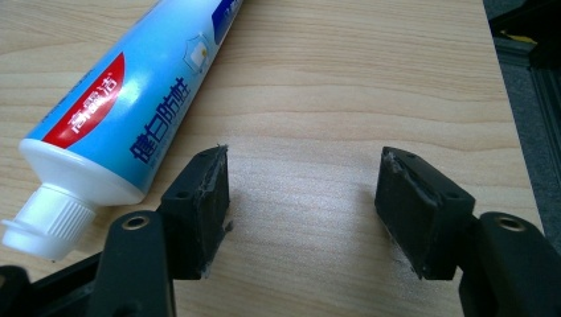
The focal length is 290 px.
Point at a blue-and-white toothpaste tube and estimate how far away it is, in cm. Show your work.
Position in the image: (94, 148)
Edges: (79, 80), (161, 159)
Span in the image = sqrt((161 - 79)**2 + (159 - 80)**2) = 114 px
True span ~ 3.4 cm
Depth = focal length * true span / span in the image = 290 * 3.4 / 114 = 8.6 cm
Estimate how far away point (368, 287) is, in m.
0.094
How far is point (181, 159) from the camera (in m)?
0.117
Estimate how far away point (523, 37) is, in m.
0.955
